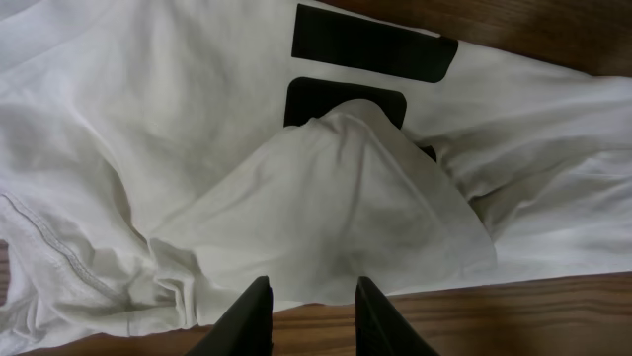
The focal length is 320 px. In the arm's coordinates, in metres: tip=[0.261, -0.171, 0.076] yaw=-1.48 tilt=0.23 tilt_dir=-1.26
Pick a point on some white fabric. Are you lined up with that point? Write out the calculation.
White fabric: at (159, 209)
Where the gripper would land: (283, 191)
Offset right in the picture ≈ -0.062 m
Offset up in the picture ≈ -0.009 m
Picture right, in the arm's axes = (cos(yaw), sin(yaw)) = (cos(-1.48), sin(-1.48)) = (0.091, -0.996)
Picture up, in the arm's axes = (-sin(yaw), cos(yaw)) = (0.996, 0.091)
Move = offset right · picture right + offset up · picture up = -0.062 · (0.091, -0.996) + (-0.009) · (0.996, 0.091) = (-0.015, 0.061) m
Goal = tip + move = (0.261, -0.171) + (-0.015, 0.061) = (0.246, -0.110) m
Distance to move = √((-0.015)² + 0.061²) = 0.063 m
Lined up (within 0.02 m)? 0.063 ≥ 0.02, so no
